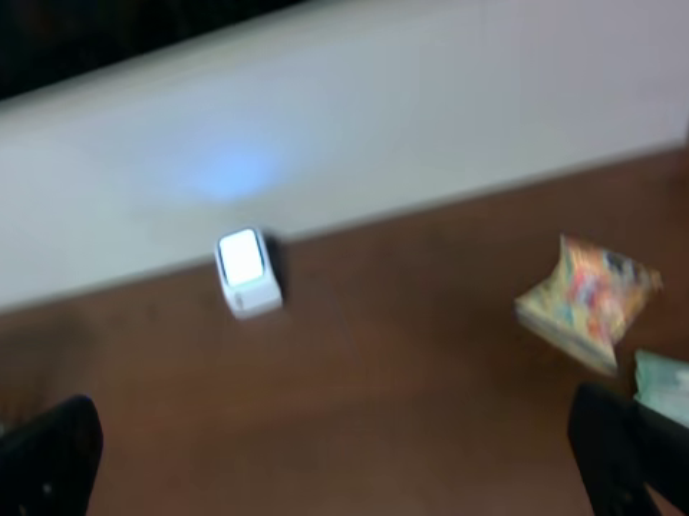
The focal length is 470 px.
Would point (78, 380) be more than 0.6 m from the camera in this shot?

Yep.

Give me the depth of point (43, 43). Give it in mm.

Its depth is about 641 mm.

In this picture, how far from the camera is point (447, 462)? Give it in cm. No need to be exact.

Maybe 58 cm.

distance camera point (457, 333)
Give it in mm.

Close to 690 mm.

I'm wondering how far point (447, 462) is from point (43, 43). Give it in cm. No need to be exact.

Approximately 79 cm.

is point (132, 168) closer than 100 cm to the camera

Yep.

